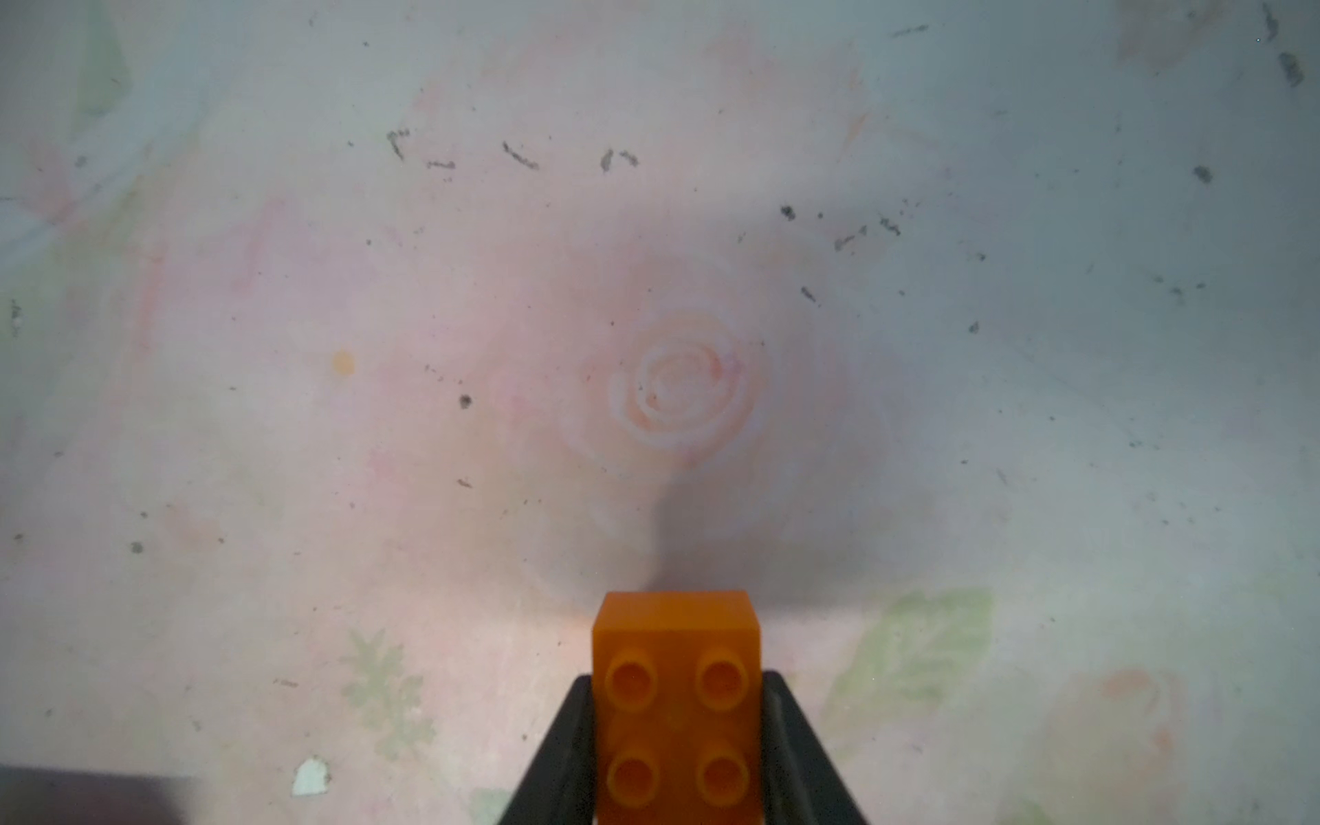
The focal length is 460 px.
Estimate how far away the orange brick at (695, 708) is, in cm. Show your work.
Real size ≈ 2.8 cm
Endpoints: (595, 708), (760, 708)
Apparent size = 760 - 595 = 165 px
Distance from the camera = focal length · real size / apparent size = 460 · 2.8 / 165 = 7.8 cm
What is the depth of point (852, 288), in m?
0.122
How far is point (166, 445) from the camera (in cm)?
12.4
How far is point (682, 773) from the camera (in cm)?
7.9
